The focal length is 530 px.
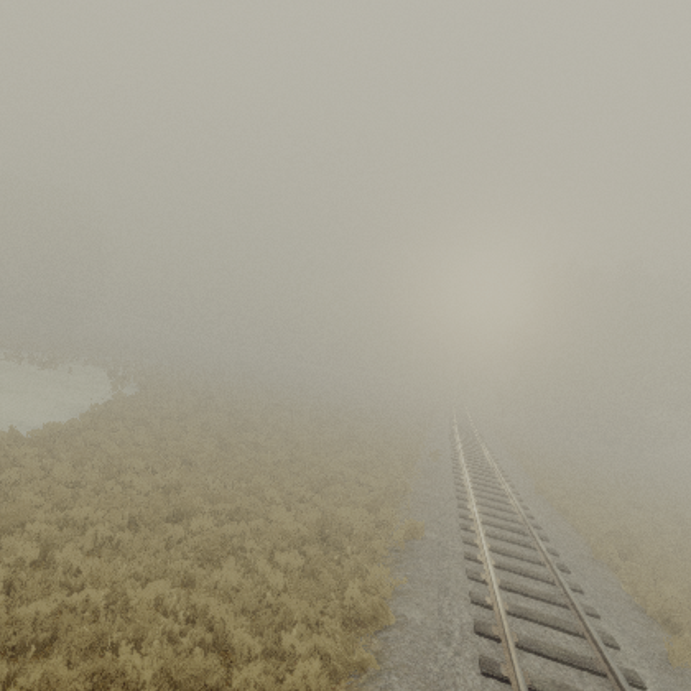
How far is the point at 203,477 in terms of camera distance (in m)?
15.7

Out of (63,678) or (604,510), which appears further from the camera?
(604,510)

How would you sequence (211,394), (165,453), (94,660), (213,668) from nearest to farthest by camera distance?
(94,660) → (213,668) → (165,453) → (211,394)

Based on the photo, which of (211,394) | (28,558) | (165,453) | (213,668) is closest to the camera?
(213,668)

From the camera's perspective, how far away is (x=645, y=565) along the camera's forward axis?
1736cm

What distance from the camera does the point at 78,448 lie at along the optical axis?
51.3ft

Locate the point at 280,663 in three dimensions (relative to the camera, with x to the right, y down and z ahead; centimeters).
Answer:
(-102, 472, 816)

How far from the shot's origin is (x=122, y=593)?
861 cm

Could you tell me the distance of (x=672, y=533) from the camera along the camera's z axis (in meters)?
22.0

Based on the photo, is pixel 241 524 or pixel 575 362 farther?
pixel 575 362

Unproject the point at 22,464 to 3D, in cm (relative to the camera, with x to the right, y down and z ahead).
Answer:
(-867, 319, 1346)

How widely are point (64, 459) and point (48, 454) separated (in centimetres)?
80

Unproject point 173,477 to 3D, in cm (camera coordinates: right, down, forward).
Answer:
(-478, 362, 1432)

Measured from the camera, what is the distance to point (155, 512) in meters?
12.3

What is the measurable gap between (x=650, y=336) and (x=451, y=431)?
23209mm

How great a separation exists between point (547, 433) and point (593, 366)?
10792 millimetres

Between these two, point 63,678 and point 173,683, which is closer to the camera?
point 63,678

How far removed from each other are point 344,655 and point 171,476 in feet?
26.5

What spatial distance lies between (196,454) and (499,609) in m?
11.0

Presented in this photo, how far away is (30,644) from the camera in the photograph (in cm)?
704

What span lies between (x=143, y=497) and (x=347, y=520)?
5294 mm
